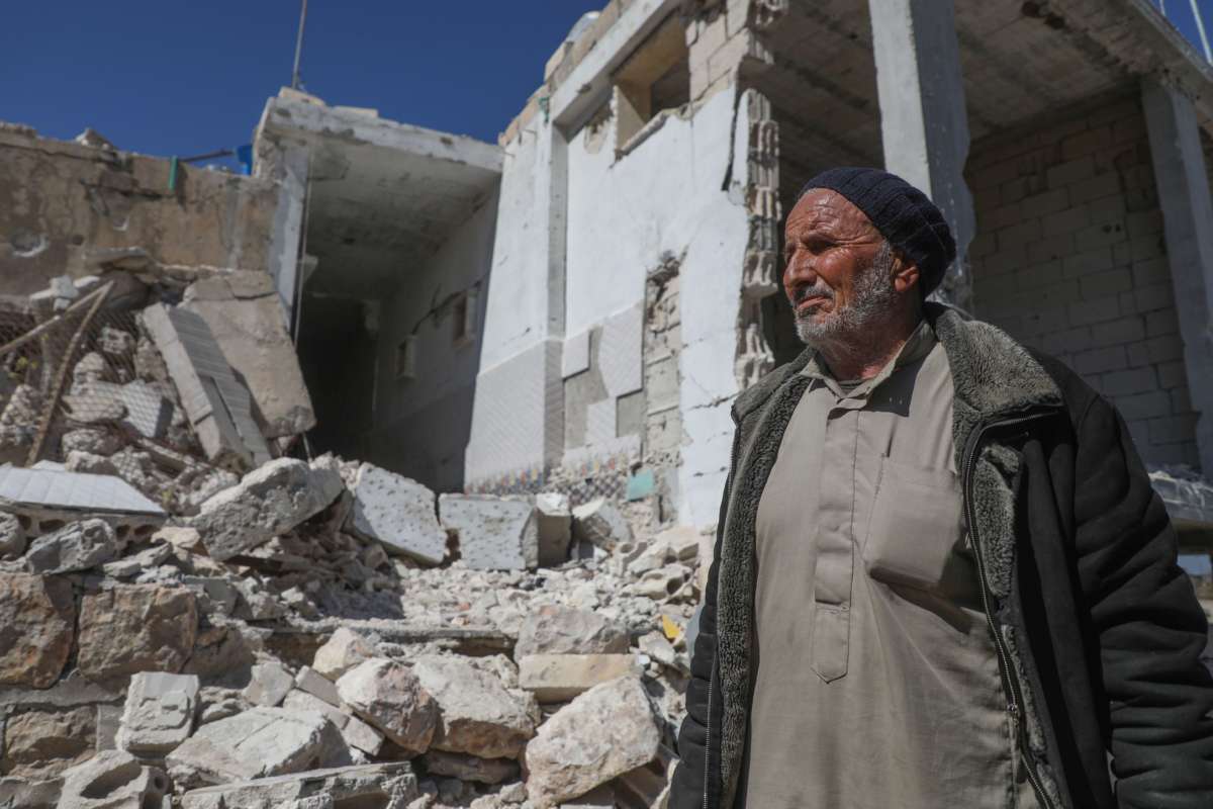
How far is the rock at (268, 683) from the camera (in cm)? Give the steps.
Opposite edges: (244, 687), (293, 687)
Actual span ≈ 21.0 cm
Span in pixels = 293 - 244 = 49 px
Focal length ≈ 820 px
Distance from the camera = focal length * actual span / span in pixels = 820 * 21.0 / 49 = 351.4 cm
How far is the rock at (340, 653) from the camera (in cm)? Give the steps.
Opposite edges: (313, 669), (364, 636)
Actual span ≈ 28.0 cm
Span in pixels = sqrt((364 - 313)^2 + (669 - 636)^2) = 61 px
Distance from the camera = focal length * actual span / span in pixels = 820 * 28.0 / 61 = 376.4 cm
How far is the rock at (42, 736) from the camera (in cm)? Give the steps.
Opposite edges: (0, 743), (95, 739)
Actual span ≈ 37.2 cm
Span in pixels = sqrt((95 - 0)^2 + (743 - 739)^2) = 95 px
Distance from the camera = focal length * actual span / span in pixels = 820 * 37.2 / 95 = 321.1 cm
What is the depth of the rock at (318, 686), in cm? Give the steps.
Opposite edges: (294, 677), (340, 700)
Actual span ≈ 22.4 cm
Span in pixels = sqrt((340 - 294)^2 + (700 - 677)^2) = 51 px
Distance from the camera = focal length * actual span / span in pixels = 820 * 22.4 / 51 = 360.2 cm
